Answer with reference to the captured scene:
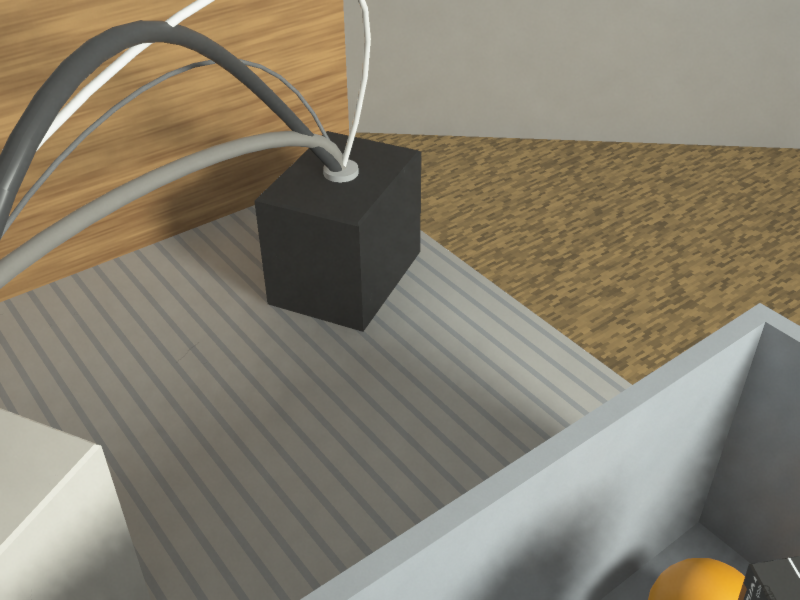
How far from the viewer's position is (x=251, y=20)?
75.4 cm

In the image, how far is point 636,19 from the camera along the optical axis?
8.441ft

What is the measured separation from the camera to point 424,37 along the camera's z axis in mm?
2661

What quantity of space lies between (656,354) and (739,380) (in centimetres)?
162.7

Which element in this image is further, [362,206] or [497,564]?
[362,206]

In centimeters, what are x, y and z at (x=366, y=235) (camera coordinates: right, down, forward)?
(-2.5, -4.8, 66.3)

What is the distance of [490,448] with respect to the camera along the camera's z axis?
617mm

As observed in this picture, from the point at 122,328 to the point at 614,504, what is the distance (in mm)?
431

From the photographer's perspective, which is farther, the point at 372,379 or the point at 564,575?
the point at 372,379

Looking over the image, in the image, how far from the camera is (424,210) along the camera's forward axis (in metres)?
2.523

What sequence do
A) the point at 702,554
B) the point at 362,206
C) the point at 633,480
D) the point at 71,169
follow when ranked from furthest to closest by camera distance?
the point at 71,169, the point at 362,206, the point at 702,554, the point at 633,480

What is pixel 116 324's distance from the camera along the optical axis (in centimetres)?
72.1

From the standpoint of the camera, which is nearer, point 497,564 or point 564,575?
point 497,564

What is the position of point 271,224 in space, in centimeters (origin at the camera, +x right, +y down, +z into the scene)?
(-9.8, -5.8, 68.1)

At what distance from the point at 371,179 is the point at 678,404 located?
13.03 inches

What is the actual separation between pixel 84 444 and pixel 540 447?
0.711 ft

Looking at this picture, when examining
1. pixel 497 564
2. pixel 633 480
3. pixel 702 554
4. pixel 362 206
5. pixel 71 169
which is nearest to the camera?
pixel 497 564

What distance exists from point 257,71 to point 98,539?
46.5 cm

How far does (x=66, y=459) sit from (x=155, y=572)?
5.95 inches

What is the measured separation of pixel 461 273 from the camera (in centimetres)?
77.2

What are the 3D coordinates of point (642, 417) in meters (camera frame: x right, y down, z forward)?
(0.115, 0.056, 0.423)

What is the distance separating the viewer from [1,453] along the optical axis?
0.424 metres

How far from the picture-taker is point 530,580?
0.439 meters
